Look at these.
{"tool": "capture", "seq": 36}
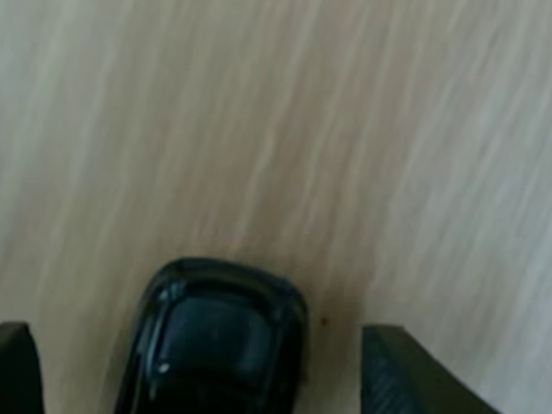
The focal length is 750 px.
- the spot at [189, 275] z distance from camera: 116 millimeters.
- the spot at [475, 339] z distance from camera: 134 millimeters.
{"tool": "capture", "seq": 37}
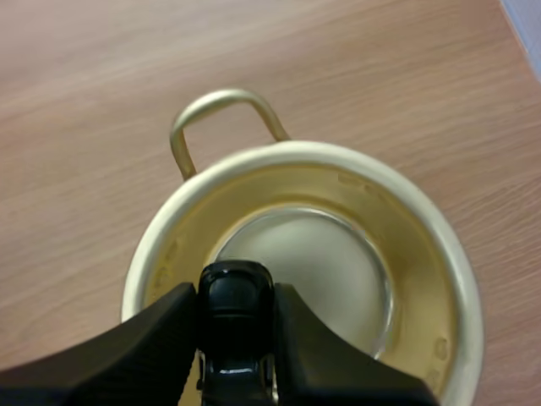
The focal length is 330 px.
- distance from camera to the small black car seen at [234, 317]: 109 millimeters.
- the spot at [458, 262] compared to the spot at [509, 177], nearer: The spot at [458, 262].
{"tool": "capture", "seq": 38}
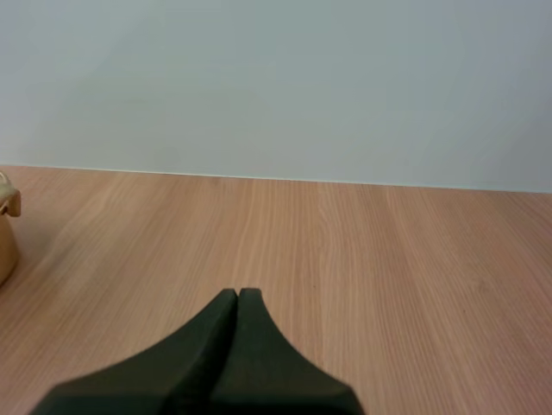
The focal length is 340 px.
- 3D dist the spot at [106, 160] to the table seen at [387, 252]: 370 millimeters.
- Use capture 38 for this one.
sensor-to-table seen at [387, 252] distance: 327 millimeters.
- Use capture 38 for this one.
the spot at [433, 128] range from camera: 385 millimeters.
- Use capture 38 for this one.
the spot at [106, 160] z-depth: 441 millimeters.
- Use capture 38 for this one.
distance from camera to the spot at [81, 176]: 434 millimeters.
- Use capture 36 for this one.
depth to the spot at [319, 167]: 130 millimeters.
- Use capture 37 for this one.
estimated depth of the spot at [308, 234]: 215 millimeters.
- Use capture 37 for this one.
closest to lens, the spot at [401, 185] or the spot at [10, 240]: The spot at [401, 185].
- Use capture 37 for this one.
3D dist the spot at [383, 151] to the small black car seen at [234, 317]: 175 millimeters.
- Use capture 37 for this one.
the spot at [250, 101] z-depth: 252 millimeters.
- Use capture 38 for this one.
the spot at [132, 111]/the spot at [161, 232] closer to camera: The spot at [161, 232].
